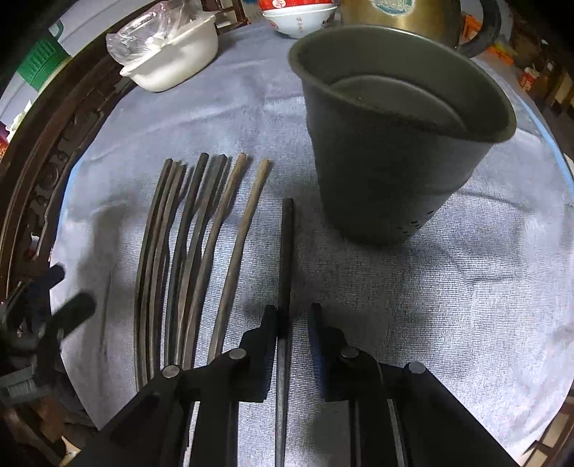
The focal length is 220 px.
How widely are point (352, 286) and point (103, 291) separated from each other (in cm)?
23.1

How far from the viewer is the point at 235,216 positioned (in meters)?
0.15

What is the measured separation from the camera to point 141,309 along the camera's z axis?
0.14 meters

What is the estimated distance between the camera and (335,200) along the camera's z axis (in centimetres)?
10.1

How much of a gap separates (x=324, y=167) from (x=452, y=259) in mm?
102

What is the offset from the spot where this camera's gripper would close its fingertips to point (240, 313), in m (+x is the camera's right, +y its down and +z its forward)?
(-0.033, 0.001, 0.004)

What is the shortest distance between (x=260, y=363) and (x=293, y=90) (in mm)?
230

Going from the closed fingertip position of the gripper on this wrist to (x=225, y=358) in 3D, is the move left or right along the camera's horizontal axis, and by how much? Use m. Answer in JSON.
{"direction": "left", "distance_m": 0.026}

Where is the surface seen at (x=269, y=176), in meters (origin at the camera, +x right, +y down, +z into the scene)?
(-0.015, -0.055, 0.153)

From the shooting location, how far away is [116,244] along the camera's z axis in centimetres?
17.2

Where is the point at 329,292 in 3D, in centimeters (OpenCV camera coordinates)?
(2.3, 2.2, 12.5)

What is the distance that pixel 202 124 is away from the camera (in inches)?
7.42

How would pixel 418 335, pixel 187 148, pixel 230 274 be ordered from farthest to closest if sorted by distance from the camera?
pixel 187 148
pixel 230 274
pixel 418 335

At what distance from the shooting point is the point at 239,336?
12.9cm

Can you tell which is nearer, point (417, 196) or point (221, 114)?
point (417, 196)

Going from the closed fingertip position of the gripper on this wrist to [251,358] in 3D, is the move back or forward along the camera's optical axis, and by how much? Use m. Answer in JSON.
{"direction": "back", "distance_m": 0.052}

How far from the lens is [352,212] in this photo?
0.319ft

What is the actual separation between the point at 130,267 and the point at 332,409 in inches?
7.73

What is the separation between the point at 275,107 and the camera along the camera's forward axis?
0.572 ft

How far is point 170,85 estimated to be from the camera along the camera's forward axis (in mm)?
234

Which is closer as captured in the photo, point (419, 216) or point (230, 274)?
point (419, 216)

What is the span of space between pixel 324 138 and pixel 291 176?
0.09 metres

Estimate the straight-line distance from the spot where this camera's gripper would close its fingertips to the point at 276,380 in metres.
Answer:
0.04

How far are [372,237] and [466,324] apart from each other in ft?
0.29

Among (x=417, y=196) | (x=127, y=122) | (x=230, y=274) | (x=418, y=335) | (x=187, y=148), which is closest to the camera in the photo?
(x=417, y=196)

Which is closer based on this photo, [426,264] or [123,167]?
[426,264]

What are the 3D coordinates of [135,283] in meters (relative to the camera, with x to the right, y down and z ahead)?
(-0.135, 0.026, 0.156)
